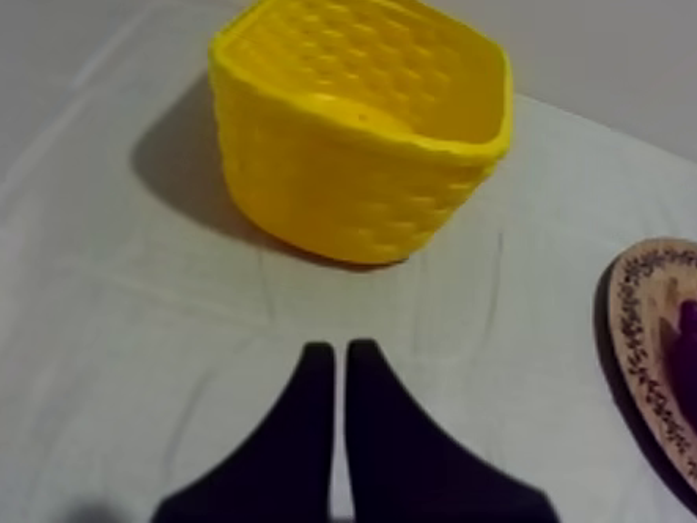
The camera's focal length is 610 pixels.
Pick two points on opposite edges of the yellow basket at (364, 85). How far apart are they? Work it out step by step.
Physical size ≈ 17.5 cm
Opposite edges: (211, 51), (477, 184)
Size in the image = √((477 − 211)² + (184 − 51)²) = 297 px
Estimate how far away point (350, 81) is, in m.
0.536
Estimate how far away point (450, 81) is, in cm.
50.8
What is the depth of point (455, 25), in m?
0.491
